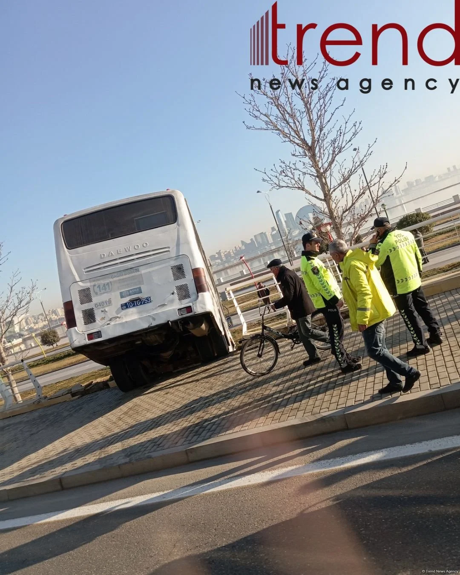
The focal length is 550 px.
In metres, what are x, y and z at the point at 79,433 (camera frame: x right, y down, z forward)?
(-2.53, 2.46, 9.30)

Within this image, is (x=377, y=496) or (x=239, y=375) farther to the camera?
(x=239, y=375)

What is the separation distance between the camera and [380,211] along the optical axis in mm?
40562

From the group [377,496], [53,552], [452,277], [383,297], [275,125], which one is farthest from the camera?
[275,125]

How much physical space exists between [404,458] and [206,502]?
177 cm

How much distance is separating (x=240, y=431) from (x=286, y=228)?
198 feet

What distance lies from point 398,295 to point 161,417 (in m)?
3.88

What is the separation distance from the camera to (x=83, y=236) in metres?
10.2

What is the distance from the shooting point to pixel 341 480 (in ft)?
14.6

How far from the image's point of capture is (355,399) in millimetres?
5914

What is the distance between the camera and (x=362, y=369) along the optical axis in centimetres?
714

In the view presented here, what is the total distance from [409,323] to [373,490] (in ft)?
10.4

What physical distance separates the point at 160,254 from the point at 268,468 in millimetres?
5386

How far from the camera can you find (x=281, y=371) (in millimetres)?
8562

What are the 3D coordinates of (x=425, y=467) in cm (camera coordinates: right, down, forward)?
(148, 136, 418)

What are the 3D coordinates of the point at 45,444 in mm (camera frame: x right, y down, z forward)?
(-3162, 2686, 9477)

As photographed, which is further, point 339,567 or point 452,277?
point 452,277

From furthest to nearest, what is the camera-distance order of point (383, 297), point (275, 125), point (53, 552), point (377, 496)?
point (275, 125) > point (383, 297) > point (53, 552) > point (377, 496)

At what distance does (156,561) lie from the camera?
410cm

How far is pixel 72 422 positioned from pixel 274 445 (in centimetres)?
589

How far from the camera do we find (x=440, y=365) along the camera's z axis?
6125 millimetres

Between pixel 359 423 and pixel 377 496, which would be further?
pixel 359 423

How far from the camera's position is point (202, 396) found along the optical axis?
8680 millimetres
